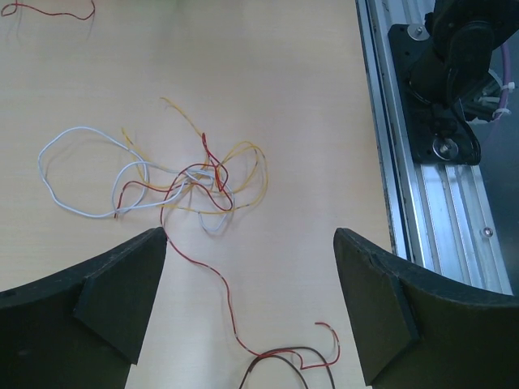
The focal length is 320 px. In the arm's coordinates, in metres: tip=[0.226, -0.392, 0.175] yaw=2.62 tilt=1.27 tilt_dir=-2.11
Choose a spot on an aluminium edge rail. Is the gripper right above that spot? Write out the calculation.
Aluminium edge rail: pixel (454, 235)
Spot straight below the gripper: (246, 278)
Offset right in the image ≈ 0.218 m
Offset up in the image ≈ 0.044 m
Image right, in the arm's axes = (cos(yaw), sin(yaw)) = (cos(2.62), sin(2.62)) = (-0.867, 0.498)
Image up, in the arm's axes = (-sin(yaw), cos(yaw)) = (-0.498, -0.867)
Move = offset right * image right + offset up * image up = 0.218 * (-0.867, 0.498) + 0.044 * (-0.498, -0.867) = (-0.211, 0.070) m
Target = tip + move = (0.226, -0.392) + (-0.211, 0.070) = (0.015, -0.322) m
Length of the move = sqrt((-0.211)^2 + 0.070^2) = 0.222 m
Lined up (within 0.02 m)? 0.222 >= 0.02, so no
